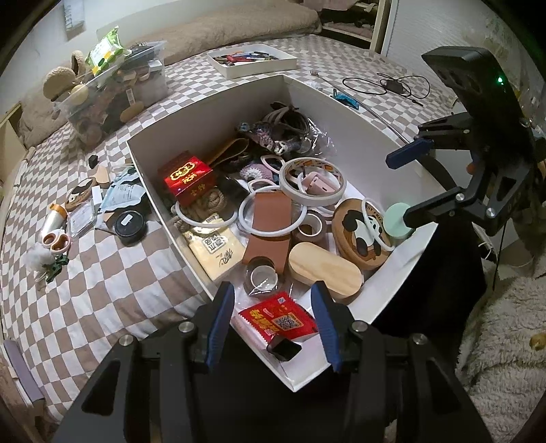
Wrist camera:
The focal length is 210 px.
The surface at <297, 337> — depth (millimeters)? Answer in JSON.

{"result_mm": 210}

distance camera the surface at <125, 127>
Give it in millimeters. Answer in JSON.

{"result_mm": 442}

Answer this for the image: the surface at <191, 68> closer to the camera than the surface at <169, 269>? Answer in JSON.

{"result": false}

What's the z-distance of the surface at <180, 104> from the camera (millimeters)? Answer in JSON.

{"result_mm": 468}

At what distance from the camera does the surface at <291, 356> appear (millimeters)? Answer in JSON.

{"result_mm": 184}

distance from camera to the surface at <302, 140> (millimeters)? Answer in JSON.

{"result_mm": 296}

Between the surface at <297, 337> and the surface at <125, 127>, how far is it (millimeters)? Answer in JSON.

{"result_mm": 666}

